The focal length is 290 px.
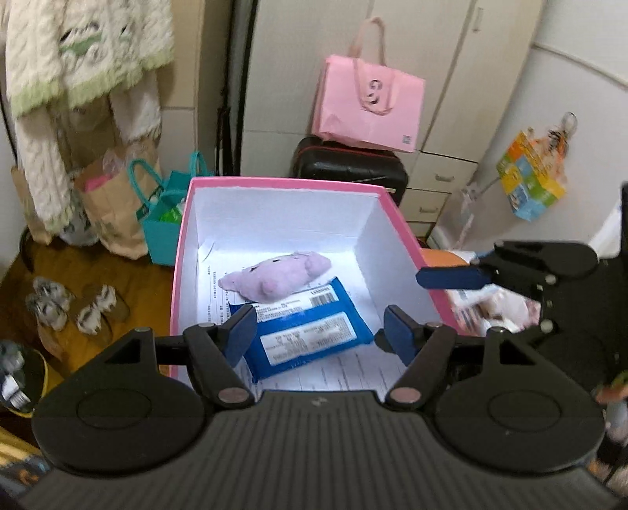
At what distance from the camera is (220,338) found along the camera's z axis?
10.7 centimetres

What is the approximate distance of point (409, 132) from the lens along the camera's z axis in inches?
33.27

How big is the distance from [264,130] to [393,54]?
0.503m

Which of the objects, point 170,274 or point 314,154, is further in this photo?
point 170,274

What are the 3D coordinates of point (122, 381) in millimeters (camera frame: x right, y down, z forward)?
(-49, 35, 56)

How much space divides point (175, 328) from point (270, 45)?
84.8cm

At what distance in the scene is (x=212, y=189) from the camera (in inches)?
10.58

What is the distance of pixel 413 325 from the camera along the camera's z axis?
115mm

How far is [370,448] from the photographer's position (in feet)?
0.139

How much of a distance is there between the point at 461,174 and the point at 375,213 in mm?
1100

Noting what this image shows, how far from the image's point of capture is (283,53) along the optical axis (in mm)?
745

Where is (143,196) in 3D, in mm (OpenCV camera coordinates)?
(-545, -142, 798)

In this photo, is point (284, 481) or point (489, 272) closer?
point (284, 481)

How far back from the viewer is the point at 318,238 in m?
0.351

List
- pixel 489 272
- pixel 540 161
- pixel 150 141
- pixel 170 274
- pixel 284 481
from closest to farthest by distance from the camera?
pixel 284 481 → pixel 489 272 → pixel 540 161 → pixel 150 141 → pixel 170 274

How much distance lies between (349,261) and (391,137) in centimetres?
61.5

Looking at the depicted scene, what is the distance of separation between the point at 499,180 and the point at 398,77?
648 millimetres

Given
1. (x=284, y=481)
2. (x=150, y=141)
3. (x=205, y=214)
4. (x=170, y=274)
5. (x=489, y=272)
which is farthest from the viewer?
(x=170, y=274)

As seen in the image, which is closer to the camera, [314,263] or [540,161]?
[314,263]

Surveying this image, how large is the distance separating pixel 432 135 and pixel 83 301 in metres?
1.497

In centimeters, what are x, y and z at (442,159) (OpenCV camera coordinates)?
(53.1, -35.1, 112.7)

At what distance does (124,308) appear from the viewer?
2.927 ft

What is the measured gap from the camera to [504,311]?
0.319m
